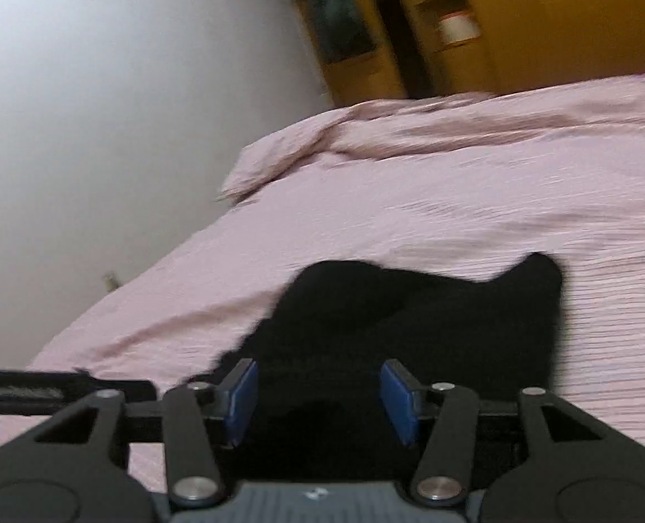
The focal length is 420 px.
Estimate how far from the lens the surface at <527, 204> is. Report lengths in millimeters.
463
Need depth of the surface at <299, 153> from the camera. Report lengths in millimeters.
1081
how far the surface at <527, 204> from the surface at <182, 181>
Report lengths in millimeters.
1925
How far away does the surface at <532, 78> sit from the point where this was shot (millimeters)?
2268
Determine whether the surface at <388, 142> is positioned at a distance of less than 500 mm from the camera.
no
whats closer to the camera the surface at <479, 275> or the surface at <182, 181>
surface at <479, 275>
